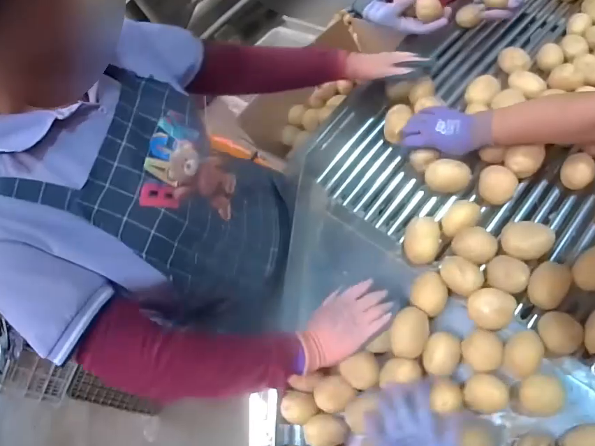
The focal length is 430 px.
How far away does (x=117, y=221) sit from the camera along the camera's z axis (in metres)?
0.459

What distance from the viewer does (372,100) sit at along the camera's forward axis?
0.848m

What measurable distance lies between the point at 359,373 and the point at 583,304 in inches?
13.68

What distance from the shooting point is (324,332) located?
57.4 centimetres

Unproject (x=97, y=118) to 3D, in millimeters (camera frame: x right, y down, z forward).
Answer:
(-246, -126, 463)

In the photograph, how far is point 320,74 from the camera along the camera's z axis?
70.9cm

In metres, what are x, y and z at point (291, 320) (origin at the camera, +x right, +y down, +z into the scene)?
(-0.013, 0.165, 0.730)

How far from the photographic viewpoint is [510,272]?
1.756 ft

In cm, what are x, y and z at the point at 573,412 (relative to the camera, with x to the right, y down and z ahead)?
(36.6, 26.2, 45.8)

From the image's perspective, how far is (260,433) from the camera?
2.039 feet

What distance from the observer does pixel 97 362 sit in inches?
16.90

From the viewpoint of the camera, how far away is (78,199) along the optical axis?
1.421 feet

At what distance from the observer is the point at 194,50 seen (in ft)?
2.078
